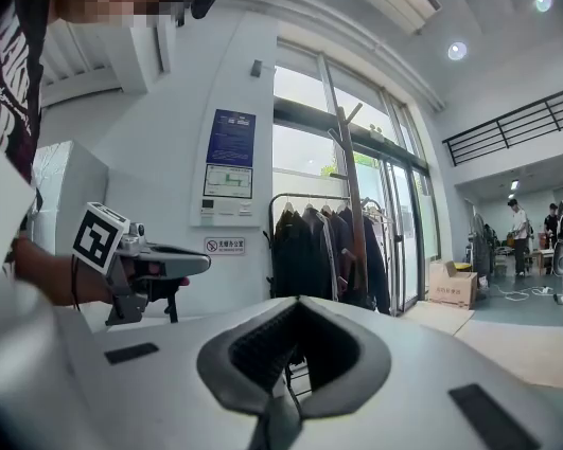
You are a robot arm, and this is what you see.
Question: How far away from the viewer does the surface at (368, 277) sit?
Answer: Looks like 89.0 centimetres.

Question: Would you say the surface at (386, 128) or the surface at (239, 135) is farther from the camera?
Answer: Farther: the surface at (386, 128)

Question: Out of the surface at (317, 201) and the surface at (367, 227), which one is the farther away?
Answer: I'd go with the surface at (317, 201).

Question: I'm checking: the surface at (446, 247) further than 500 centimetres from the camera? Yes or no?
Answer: No.

